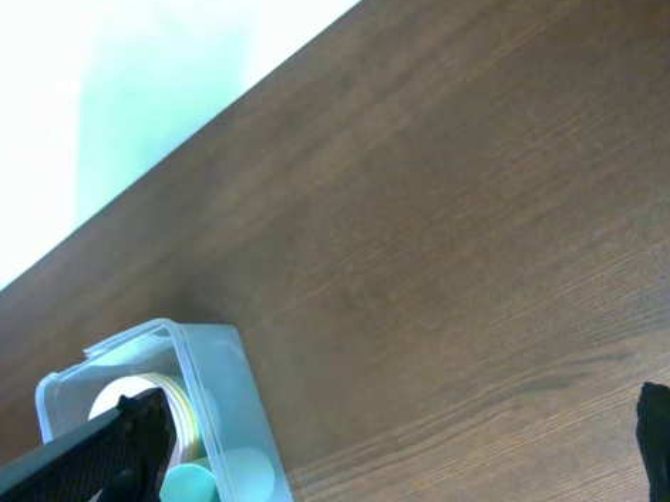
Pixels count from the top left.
* **gripper tip distance to the container seen at (191, 351):** 353 mm.
